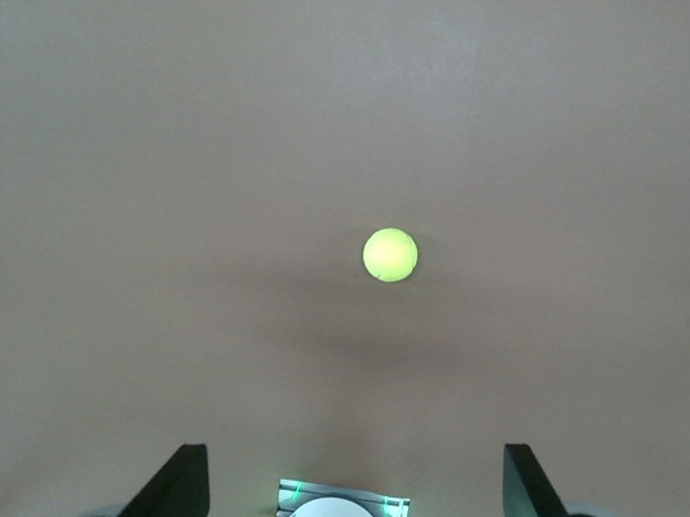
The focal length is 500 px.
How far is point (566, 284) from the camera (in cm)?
64.4
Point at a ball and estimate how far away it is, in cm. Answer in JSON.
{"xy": [389, 253], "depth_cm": 59.9}
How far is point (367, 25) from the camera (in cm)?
58.3
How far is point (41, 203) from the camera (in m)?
0.651
